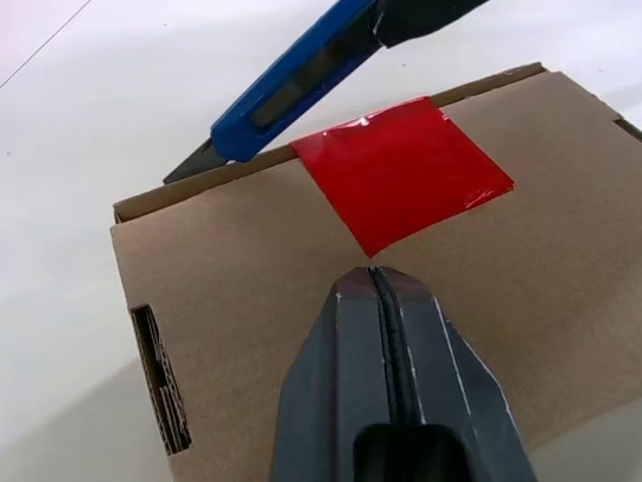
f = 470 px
What's the 3D distance the spot at [540, 267] to the blue cutter at [298, 81]? Measure in centimetres.
~8 cm
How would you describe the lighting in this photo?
The scene is brightly and fairly evenly lit.
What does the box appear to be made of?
Brown corrugated cardboard
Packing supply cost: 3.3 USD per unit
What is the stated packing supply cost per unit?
The stated packing supply cost is 3.3 USD per unit.
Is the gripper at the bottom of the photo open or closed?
It appears closed.
